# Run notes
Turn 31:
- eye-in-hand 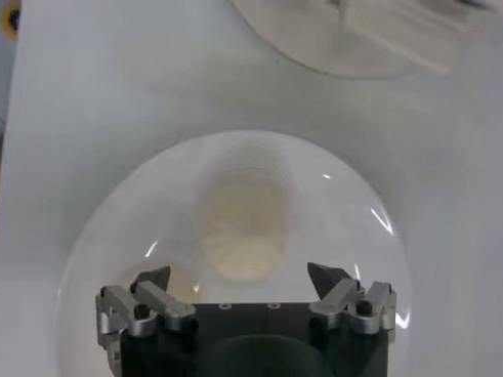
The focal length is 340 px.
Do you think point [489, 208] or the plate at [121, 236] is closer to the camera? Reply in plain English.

The plate at [121, 236], it seems.

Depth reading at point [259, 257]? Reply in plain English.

Estimated at 0.308 meters.

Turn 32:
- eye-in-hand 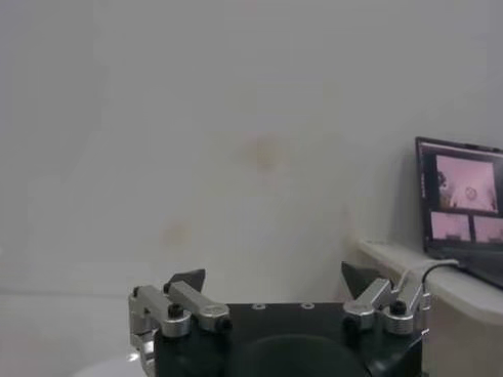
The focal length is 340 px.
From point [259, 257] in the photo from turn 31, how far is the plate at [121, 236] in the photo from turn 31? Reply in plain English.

0.123 meters

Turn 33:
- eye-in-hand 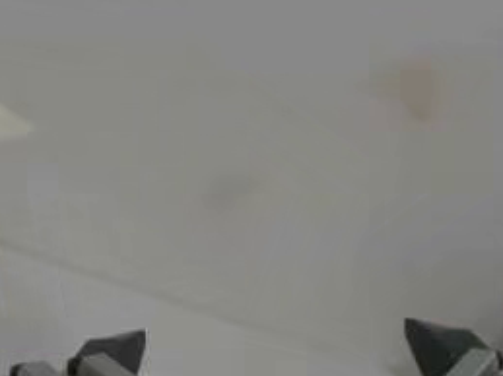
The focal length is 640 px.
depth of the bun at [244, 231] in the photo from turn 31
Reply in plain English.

Estimated at 0.303 meters.

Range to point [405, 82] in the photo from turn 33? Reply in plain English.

Roughly 0.708 meters from the viewpoint.

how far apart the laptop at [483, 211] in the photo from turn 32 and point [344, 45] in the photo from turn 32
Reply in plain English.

Estimated: 0.482 meters.

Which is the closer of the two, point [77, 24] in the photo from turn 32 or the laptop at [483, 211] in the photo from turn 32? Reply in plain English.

The nearer one is point [77, 24] in the photo from turn 32.

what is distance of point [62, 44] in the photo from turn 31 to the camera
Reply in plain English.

Estimated at 0.264 meters.

